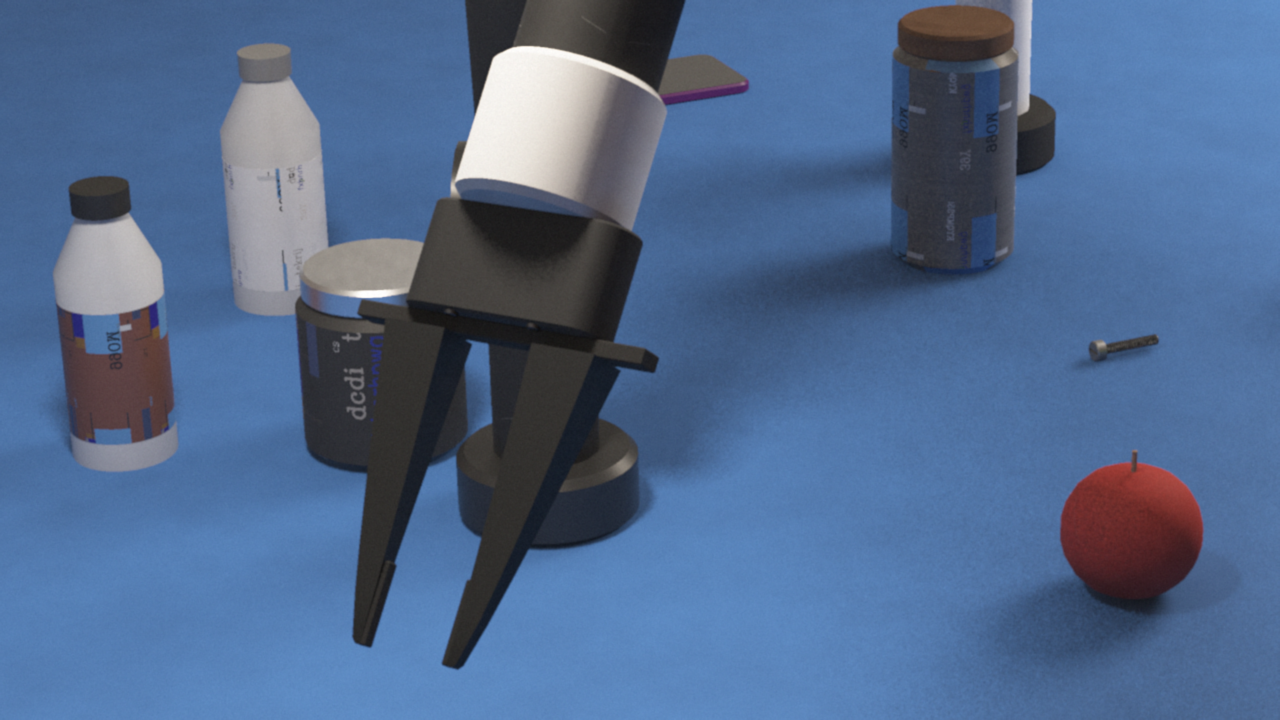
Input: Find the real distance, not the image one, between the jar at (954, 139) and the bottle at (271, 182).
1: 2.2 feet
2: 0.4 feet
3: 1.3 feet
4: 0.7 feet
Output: 3
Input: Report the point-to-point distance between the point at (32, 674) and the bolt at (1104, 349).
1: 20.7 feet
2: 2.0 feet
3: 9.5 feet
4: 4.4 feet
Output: 2
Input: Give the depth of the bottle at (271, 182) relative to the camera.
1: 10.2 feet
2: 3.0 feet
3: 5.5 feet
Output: 3
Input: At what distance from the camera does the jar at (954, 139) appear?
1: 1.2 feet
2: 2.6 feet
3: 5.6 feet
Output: 3
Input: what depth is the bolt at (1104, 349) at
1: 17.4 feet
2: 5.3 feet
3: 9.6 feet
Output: 2
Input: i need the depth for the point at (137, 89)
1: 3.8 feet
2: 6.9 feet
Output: 2
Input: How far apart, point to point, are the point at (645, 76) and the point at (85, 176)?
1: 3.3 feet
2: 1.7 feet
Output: 1
